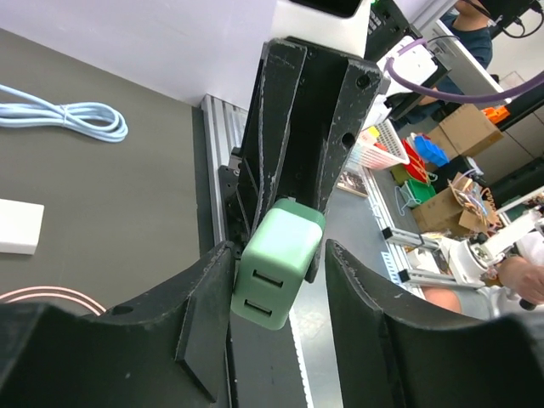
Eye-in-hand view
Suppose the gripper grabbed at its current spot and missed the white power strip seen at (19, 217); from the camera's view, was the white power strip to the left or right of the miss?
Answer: Left
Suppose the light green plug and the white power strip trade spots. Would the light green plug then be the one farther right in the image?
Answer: No
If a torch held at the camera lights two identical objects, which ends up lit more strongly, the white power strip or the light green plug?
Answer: The light green plug
